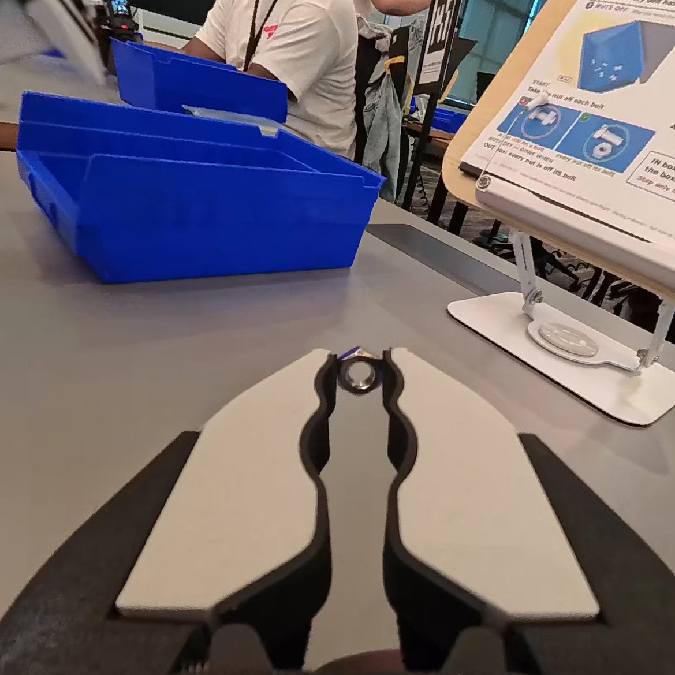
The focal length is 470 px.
Question: How far does the camera sit from the small metal nut located at 358,375?
Answer: 14.2 cm or so.

Question: How far off is the point at 599,70 from whoever took this picture?
Answer: It's about 40.1 cm away.

Question: What's the z-distance of the blue bin located at 197,207 from the camera?
Answer: I'd estimate 40.2 cm.

Question: Depth estimate for the point at 124,416, please.
Answer: The depth is 26.8 cm.

